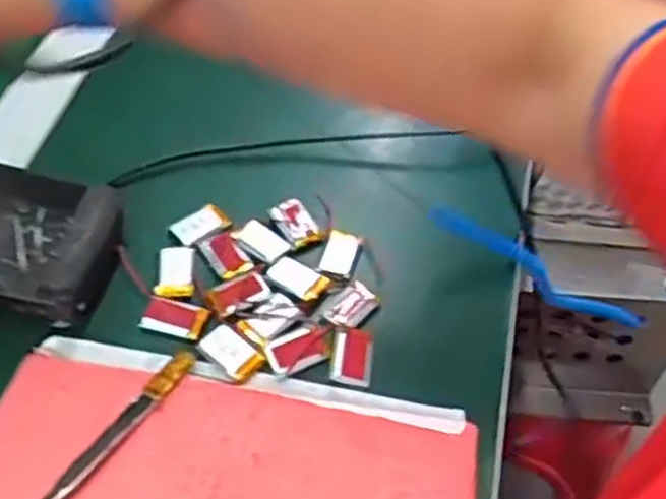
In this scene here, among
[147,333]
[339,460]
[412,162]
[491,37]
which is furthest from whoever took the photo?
[412,162]

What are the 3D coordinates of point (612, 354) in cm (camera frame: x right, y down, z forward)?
(24.8, 9.3, 70.8)

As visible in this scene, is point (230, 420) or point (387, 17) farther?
point (230, 420)

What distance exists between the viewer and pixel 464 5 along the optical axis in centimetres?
31.3

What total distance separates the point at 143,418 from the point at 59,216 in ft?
0.481

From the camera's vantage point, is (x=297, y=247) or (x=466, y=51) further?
(x=297, y=247)

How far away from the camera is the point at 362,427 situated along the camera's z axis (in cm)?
38.6

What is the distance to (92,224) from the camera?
1.409 feet

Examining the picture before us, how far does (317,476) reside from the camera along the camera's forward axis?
14.49 inches

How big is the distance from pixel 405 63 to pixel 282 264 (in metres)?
0.155

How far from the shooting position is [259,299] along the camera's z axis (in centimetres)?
43.2

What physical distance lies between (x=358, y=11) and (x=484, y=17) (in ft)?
0.167

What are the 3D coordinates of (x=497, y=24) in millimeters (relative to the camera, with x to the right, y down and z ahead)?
(63, -86, 311)

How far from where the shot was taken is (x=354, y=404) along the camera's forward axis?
0.399 metres

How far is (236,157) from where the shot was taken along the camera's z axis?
0.508 m

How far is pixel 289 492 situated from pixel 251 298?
0.112m

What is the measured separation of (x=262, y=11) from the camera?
33.1 centimetres

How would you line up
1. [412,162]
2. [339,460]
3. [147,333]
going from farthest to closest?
1. [412,162]
2. [147,333]
3. [339,460]

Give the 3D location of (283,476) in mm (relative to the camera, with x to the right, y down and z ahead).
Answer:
(-23, 104, 368)

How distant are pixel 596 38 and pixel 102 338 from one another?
27.7cm

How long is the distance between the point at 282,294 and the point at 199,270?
4.7cm

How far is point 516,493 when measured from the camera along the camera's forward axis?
0.818 m

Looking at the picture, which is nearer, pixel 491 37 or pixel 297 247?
pixel 491 37
